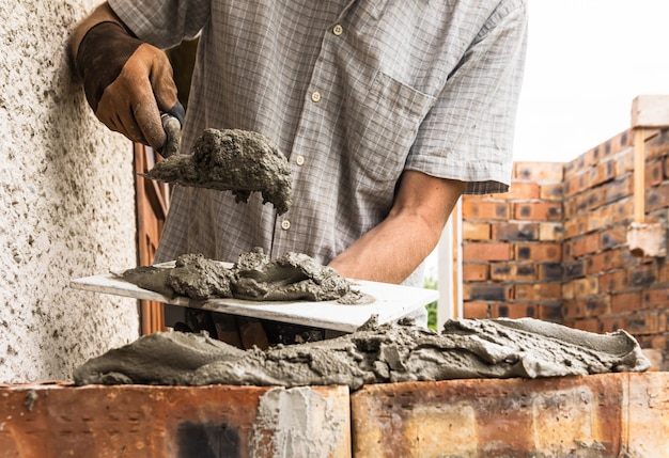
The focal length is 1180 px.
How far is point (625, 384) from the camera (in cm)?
109.8
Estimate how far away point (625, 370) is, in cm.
112.0
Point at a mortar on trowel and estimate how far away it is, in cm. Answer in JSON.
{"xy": [227, 164], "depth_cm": 132.4}
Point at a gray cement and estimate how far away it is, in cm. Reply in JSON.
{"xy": [373, 357], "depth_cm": 109.0}
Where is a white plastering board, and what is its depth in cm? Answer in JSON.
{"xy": [284, 311], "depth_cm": 125.3}
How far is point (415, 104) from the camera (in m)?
1.770
